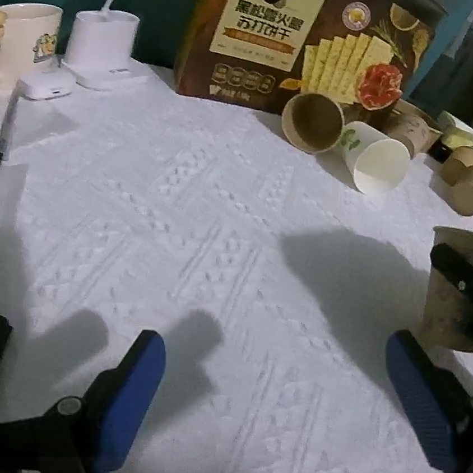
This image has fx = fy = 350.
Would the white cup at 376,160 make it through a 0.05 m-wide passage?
No.
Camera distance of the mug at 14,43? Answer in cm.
It's roughly 23.3 cm from the lens.
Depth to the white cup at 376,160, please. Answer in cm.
I'd say 36.9 cm.
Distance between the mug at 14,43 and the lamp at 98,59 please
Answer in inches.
4.4 in
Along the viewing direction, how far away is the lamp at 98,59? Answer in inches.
Approximately 12.9 in.
